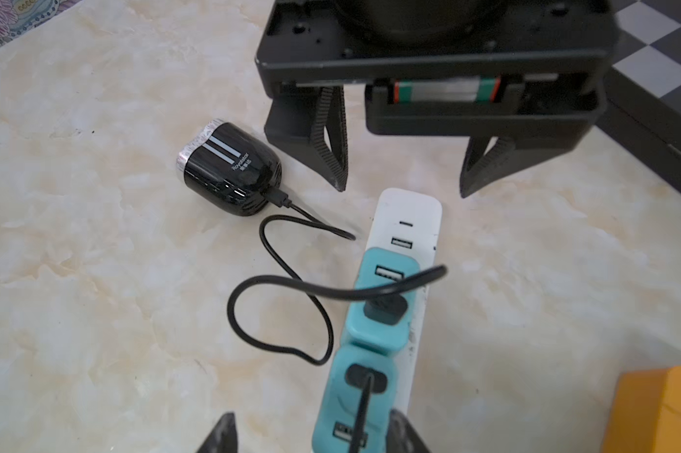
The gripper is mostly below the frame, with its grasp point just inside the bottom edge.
Please say distance from gripper finger tip until the white power strip seen at (407, 217). [mm] -> The straight-line distance between the gripper tips and the white power strip seen at (407, 217) is 155 millimeters.
